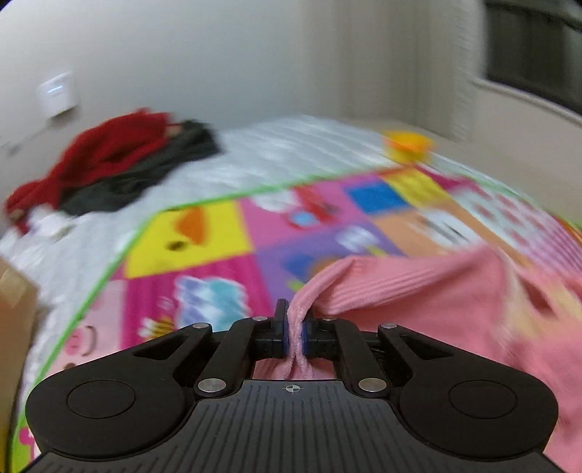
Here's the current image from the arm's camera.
* **white quilt pixel:** column 291, row 146
* **line length the surface at column 210, row 452 to the surface at column 502, row 120 (meters):** 1.617
* **foreground pick, the surface at column 71, row 230 vs the colourful play mat at column 204, row 233:** colourful play mat at column 204, row 233
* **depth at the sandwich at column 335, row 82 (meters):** not in this picture
